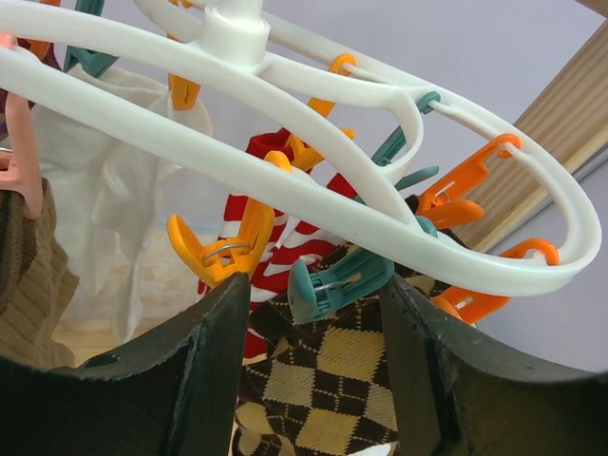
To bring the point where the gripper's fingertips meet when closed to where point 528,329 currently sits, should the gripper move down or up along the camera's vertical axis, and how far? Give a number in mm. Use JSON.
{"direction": "down", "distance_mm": 184}

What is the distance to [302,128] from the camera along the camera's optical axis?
0.444 feet

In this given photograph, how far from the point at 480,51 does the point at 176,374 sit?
0.596 meters

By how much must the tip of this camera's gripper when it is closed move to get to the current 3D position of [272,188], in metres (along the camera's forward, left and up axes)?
(-0.034, 0.013, 0.030)

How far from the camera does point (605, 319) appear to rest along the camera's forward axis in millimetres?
684

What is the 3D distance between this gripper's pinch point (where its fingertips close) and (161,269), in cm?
50.2

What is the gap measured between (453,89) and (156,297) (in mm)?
510

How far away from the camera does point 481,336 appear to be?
0.287ft

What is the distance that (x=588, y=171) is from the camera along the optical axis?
73.3 centimetres

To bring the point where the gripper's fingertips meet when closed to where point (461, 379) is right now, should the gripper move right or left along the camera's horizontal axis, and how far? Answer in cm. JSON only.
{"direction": "right", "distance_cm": 2.2}

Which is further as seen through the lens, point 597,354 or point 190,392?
point 597,354

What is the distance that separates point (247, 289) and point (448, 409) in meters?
0.080

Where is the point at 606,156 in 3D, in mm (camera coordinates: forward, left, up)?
(706, -536, 127)

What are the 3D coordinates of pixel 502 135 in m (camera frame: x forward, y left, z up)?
(0.184, -0.090, 0.042)

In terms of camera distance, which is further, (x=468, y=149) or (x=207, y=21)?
(x=468, y=149)

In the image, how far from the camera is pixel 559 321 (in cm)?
75.6

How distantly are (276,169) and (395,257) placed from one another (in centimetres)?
4.2

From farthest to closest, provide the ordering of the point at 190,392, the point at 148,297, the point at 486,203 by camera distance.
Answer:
the point at 148,297 → the point at 486,203 → the point at 190,392

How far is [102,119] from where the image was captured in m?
0.109

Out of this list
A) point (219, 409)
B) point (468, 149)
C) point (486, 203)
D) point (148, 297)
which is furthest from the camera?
point (468, 149)

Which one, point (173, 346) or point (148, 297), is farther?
point (148, 297)

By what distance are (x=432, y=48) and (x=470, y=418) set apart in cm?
55.3

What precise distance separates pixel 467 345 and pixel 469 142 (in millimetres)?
653

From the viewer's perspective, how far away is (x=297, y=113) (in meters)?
0.136

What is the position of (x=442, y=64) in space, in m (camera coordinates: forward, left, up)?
(0.546, -0.186, 0.221)

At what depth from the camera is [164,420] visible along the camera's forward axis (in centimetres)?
6.4

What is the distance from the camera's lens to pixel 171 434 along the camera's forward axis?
0.068 meters
